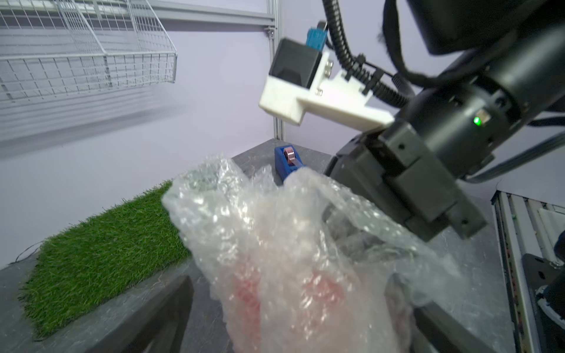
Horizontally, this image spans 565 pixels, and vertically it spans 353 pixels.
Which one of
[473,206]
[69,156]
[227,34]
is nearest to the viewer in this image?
[473,206]

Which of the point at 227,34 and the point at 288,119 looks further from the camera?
the point at 227,34

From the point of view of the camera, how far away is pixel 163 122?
534mm

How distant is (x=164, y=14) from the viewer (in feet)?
1.47

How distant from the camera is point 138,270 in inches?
12.94

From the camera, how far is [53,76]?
1.129ft

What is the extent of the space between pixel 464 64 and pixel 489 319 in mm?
343

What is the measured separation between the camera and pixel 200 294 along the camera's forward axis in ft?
1.01

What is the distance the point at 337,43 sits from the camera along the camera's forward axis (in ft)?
0.42

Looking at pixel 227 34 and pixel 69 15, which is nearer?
pixel 69 15

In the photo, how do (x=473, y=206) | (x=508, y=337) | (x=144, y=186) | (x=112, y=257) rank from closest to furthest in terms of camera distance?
(x=473, y=206)
(x=508, y=337)
(x=112, y=257)
(x=144, y=186)

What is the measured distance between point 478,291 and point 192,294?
41.1cm

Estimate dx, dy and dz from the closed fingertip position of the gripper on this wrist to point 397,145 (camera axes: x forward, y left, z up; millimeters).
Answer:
(2, -55, 64)

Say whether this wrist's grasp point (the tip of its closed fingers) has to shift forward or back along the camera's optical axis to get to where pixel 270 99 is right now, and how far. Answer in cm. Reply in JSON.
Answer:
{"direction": "forward", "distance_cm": 3.6}

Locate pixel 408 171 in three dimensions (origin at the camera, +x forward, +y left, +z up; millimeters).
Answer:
(97, -61, 1)

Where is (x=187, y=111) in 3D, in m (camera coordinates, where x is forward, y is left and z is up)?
(0.571, 0.278, 0.170)

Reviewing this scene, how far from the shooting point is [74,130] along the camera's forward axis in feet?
1.37

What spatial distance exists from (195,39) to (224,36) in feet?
0.31

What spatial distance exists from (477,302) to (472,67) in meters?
0.34

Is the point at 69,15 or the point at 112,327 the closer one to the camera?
the point at 112,327

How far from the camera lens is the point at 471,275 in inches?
12.61

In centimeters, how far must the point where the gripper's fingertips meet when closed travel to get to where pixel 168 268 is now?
34.0

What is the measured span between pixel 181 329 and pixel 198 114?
1.971 feet

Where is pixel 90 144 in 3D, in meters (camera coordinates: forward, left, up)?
(0.441, 0.430, 0.061)

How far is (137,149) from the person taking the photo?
1.669 feet

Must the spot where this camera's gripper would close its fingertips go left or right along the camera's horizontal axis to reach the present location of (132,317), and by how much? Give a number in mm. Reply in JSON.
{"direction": "left", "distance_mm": 52}

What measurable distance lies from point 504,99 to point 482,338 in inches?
12.22
